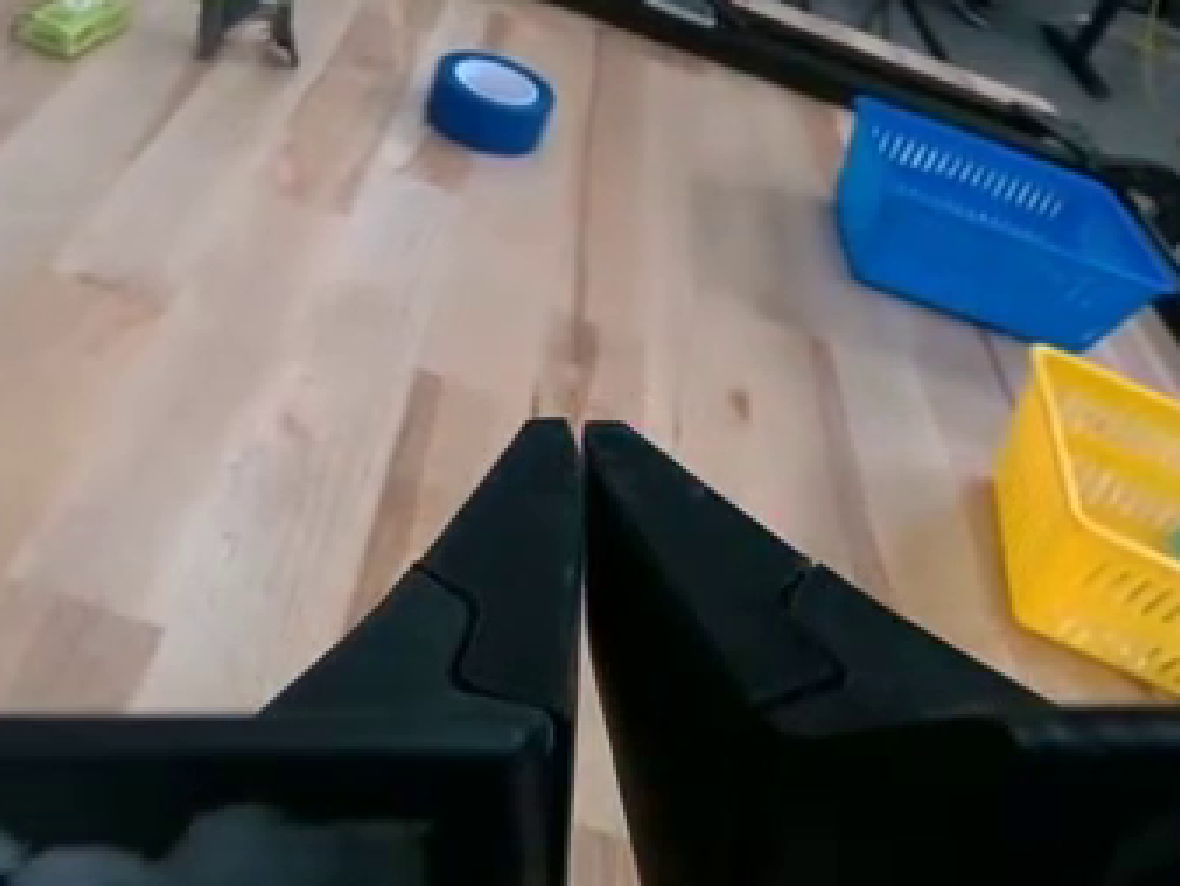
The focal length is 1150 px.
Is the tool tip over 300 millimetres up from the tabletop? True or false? False
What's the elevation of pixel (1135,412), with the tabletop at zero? 48 millimetres
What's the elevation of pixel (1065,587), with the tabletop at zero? 28 millimetres
